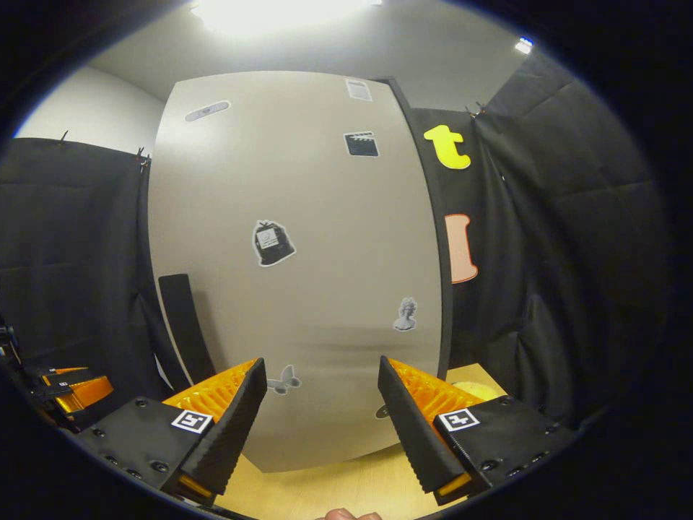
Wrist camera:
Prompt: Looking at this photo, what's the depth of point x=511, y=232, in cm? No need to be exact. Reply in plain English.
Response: Measured from the camera, point x=511, y=232 is 84cm away.

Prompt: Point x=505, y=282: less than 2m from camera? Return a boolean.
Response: True

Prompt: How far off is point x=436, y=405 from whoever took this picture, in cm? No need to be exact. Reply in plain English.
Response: Point x=436, y=405 is at a depth of 8cm.

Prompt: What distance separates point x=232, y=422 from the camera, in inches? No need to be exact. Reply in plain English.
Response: The camera sees point x=232, y=422 at a depth of 3in.

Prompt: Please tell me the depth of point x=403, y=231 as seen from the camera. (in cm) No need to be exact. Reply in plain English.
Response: From where the picture was taken, point x=403, y=231 is about 32cm away.

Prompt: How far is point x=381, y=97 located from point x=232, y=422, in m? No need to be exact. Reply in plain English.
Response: The vector from point x=381, y=97 to point x=232, y=422 has a length of 0.48m.

